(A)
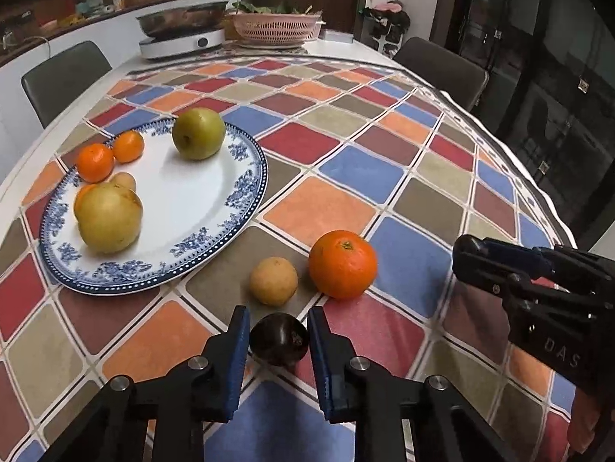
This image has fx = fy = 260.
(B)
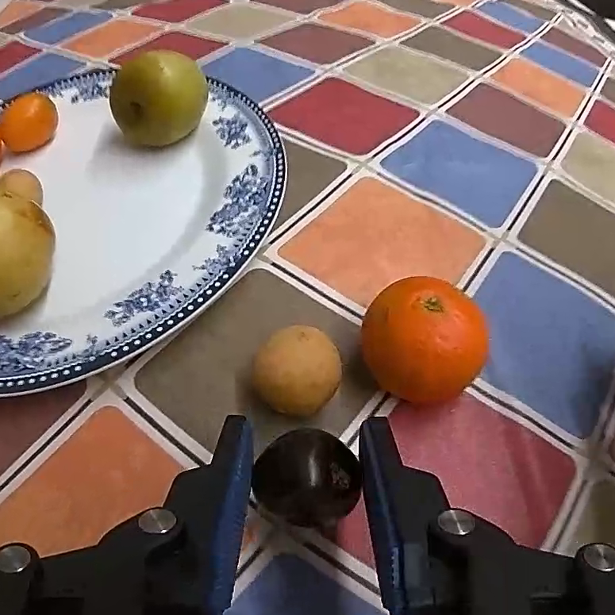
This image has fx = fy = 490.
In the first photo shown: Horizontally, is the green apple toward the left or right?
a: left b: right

a: left

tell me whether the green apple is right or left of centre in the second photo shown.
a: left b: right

a: left

